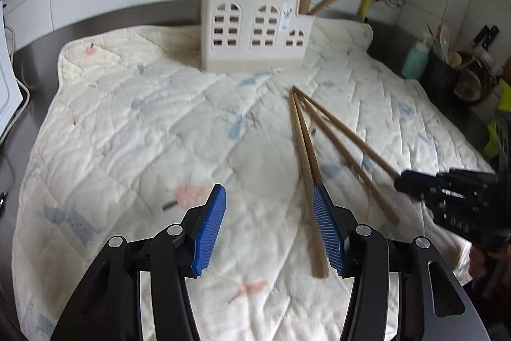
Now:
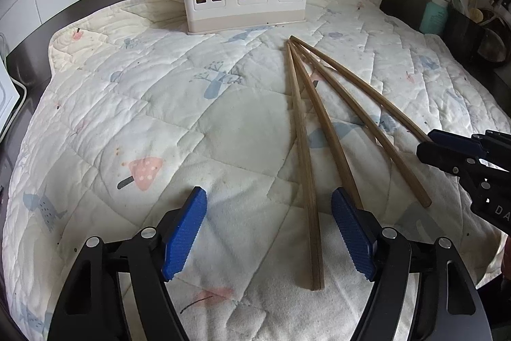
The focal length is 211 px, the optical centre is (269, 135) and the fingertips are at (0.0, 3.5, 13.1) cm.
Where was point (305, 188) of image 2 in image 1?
[311, 211]
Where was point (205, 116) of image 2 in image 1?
[232, 154]
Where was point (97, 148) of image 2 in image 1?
[133, 173]
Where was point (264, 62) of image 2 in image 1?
[273, 109]
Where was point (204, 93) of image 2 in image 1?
[228, 134]
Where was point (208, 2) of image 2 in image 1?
[223, 45]
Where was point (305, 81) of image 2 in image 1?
[305, 128]
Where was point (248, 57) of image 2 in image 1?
[260, 104]
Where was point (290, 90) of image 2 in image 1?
[295, 136]
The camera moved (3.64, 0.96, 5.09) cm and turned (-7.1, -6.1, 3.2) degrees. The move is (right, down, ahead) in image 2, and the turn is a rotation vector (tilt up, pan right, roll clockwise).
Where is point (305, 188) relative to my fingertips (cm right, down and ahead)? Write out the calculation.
Same point in image 1: (311, 211)
Lens distortion: too large to triangulate
Estimated depth ≈ 12.4 cm
Right of the camera = (x − centre x) × depth / focal length = (305 − 269) × 12.4 / 211 = 2.1 cm
Down from the camera = (y − centre y) × depth / focal length = (188 − 135) × 12.4 / 211 = 3.1 cm
Offset = (right, down, depth) − fingertips = (2.1, 3.1, 12.4) − (0.0, 3.5, 13.1) = (2.1, -0.4, -0.7) cm
Between the fingers? maybe
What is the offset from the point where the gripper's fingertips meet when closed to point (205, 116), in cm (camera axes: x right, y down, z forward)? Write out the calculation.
Same point in image 1: (232, 154)
Lens distortion: small
Without the rotation = (232, 154) rotated by (7.1, 6.1, -3.2) degrees = (255, 129)
Parallax in x = 255 − 205 = 50 px
Pixels from centre = 255 − 269 = -14 px
Depth = (focal length × move right − pixels from centre × move ahead) / parallax = (211 × 3.64 − (-14) × 5.09) / 50 = (768.04 − (-71.26)) / 50 = 839.3 / 50 = 16.8 cm
Right of the camera ≈ -5.3 cm
Down from the camera ≈ -1.6 cm
Offset = (right, down, depth) − fingertips = (-5.3, -1.6, 16.8) − (0.0, 3.5, 13.1) = (-5.3, -5.1, 3.7) cm
Between the fingers? no
